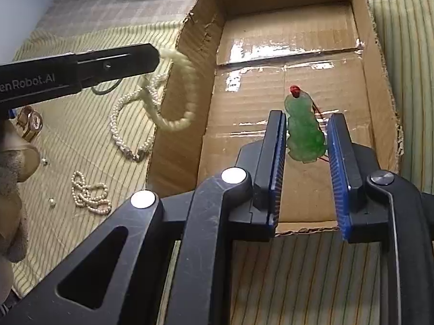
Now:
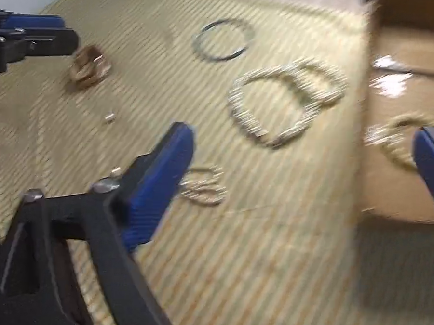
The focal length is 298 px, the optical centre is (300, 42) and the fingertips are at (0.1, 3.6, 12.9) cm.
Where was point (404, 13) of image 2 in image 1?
[247, 1]
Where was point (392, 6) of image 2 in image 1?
out of view
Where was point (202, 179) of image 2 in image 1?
[98, 194]
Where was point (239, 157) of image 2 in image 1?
[118, 172]
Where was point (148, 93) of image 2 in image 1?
[64, 133]
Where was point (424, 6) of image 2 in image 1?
out of view
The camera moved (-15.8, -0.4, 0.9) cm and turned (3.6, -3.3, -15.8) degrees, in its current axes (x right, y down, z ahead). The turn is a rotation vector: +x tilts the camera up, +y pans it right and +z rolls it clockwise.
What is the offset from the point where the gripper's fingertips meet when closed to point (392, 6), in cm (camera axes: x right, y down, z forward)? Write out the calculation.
Same point in image 1: out of view, so can't triangulate
Estimated depth ≈ 34.6 cm
Right of the camera ≈ 11.0 cm
Down from the camera ≈ -4.3 cm
Offset = (right, down, depth) - fingertips = (11.0, -4.3, 34.6) - (0.1, 3.6, 12.9) = (10.9, -7.9, 21.7) cm
Would the fingertips close on that exact spot? no
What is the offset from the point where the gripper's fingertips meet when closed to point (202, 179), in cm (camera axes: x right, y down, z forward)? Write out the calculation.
Same point in image 1: (98, 194)
Lens distortion: too large to triangulate
Estimated depth ≈ 23.0 cm
Right of the camera ≈ -8.6 cm
Down from the camera ≈ 12.0 cm
Offset = (right, down, depth) - fingertips = (-8.6, 12.0, 23.0) - (0.1, 3.6, 12.9) = (-8.7, 8.4, 10.1) cm
Would the fingertips close on that exact spot? no
